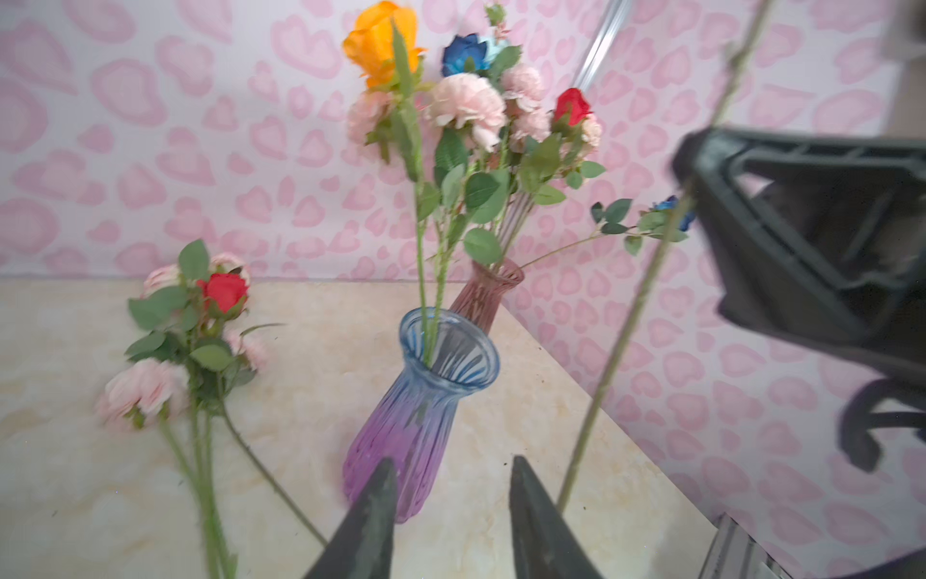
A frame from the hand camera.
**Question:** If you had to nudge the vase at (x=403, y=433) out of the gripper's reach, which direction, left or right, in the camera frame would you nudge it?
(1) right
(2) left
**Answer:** (2)

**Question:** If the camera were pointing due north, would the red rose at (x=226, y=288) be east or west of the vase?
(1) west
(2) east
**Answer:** (1)

